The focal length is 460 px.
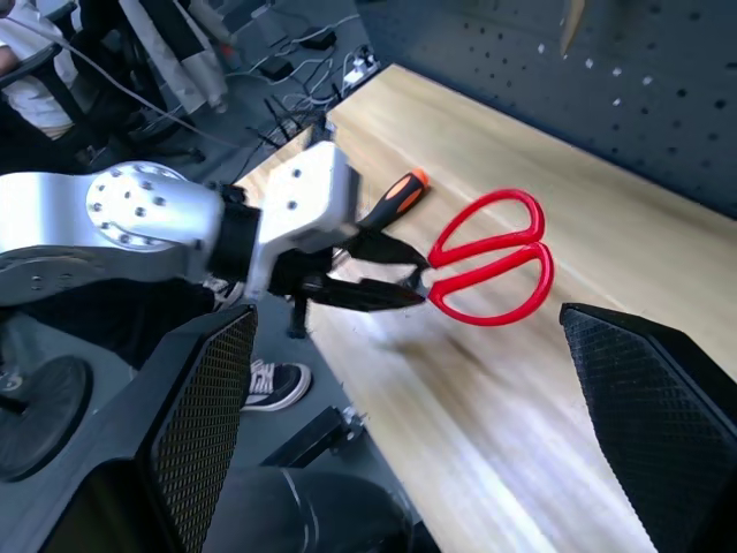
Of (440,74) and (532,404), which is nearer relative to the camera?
(532,404)

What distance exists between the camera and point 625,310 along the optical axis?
303 millimetres

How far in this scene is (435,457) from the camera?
30.4 centimetres

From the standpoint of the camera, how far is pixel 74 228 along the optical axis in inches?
8.83

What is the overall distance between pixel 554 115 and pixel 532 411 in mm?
258

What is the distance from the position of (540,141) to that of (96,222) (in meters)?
0.367

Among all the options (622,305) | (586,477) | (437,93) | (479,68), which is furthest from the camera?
(437,93)

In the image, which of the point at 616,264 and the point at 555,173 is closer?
the point at 616,264

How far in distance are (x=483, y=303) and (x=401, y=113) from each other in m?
0.289

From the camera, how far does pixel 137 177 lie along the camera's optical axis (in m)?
0.242

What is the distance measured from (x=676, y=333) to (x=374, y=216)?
1.217 feet

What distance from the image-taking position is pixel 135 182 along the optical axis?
24.1cm

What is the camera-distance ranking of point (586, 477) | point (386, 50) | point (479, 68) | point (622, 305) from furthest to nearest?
1. point (386, 50)
2. point (479, 68)
3. point (622, 305)
4. point (586, 477)

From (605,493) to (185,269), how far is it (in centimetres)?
27.3

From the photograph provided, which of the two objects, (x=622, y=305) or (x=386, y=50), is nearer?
(x=622, y=305)

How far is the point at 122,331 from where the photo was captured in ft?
2.849

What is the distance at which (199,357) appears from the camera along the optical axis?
7.4cm

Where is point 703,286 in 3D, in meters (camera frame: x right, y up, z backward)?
(0.221, -0.007, -0.291)

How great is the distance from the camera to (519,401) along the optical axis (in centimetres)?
30.1

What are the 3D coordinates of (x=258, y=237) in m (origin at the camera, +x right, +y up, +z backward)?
(-0.059, 0.022, -0.258)

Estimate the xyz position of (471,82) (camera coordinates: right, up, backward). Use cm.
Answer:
(11.6, 20.7, -48.2)

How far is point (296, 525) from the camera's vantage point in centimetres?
39.0

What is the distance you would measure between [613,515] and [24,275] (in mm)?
340
